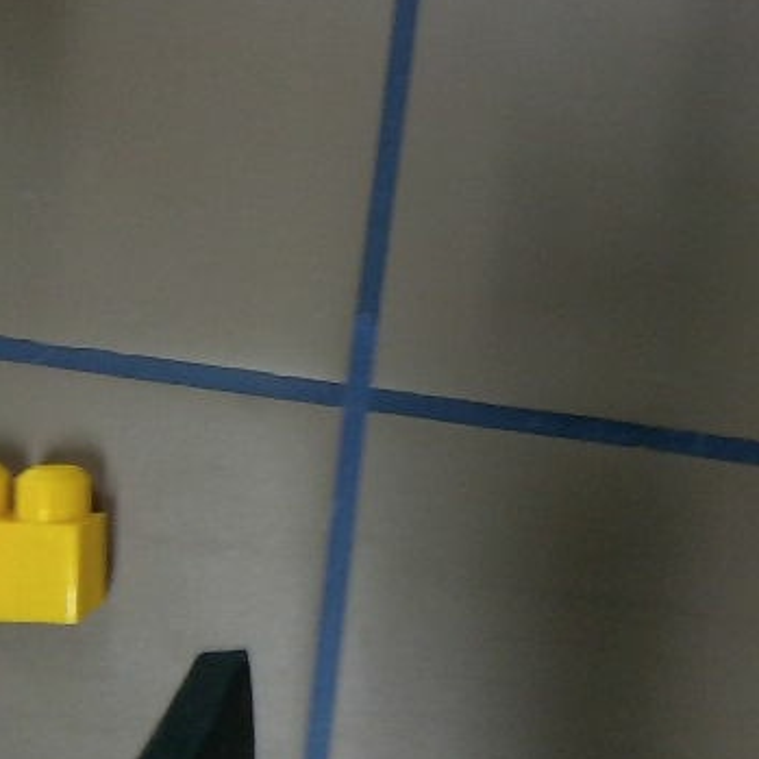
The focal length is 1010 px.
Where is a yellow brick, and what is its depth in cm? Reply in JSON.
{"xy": [11, 544], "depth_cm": 38.0}
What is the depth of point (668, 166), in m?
0.416
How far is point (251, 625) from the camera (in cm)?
41.3
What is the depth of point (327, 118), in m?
0.414
